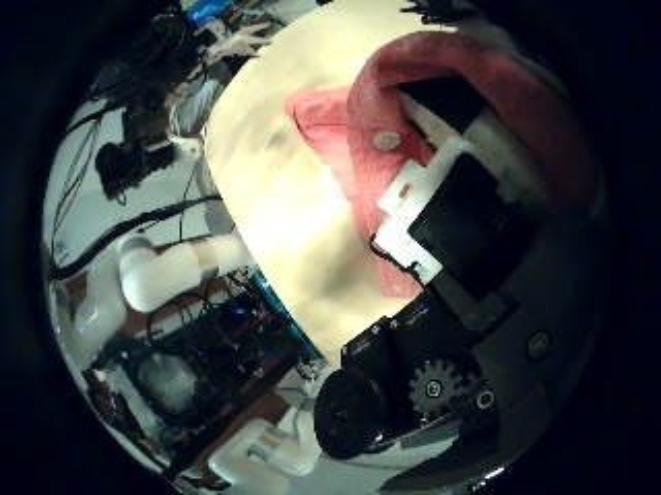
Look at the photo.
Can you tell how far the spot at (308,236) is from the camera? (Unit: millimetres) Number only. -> 264
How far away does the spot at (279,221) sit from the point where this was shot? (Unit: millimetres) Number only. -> 285
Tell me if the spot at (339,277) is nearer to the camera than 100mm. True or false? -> False.
